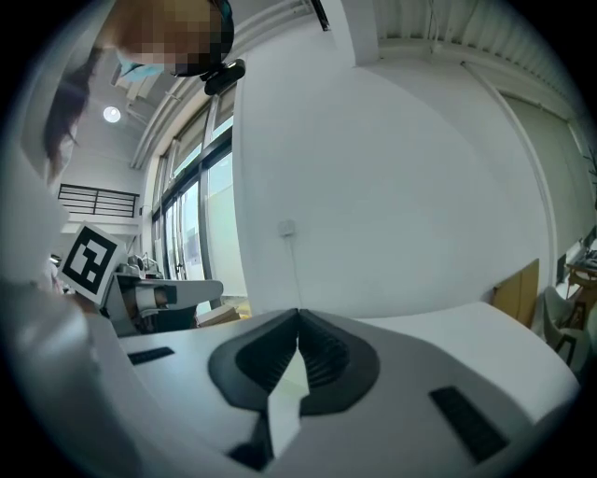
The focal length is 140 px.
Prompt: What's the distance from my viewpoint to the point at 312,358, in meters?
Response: 0.084 m

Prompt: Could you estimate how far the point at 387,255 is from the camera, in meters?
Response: 0.591 m

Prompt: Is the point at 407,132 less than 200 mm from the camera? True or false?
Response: false

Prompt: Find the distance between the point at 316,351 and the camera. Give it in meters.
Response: 0.080 m

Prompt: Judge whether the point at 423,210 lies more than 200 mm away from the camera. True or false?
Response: true

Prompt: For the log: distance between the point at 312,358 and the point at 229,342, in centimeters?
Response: 6.2 cm

